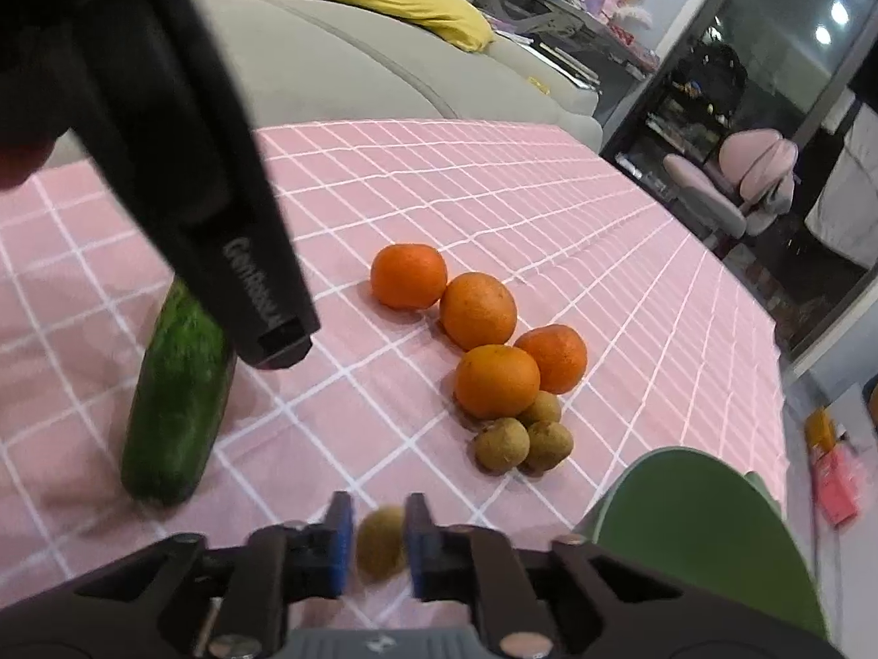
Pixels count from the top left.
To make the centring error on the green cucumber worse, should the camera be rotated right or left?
Right
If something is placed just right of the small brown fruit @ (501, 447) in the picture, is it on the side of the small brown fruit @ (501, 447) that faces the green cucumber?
No
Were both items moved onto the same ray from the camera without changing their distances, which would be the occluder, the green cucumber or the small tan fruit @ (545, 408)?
The green cucumber
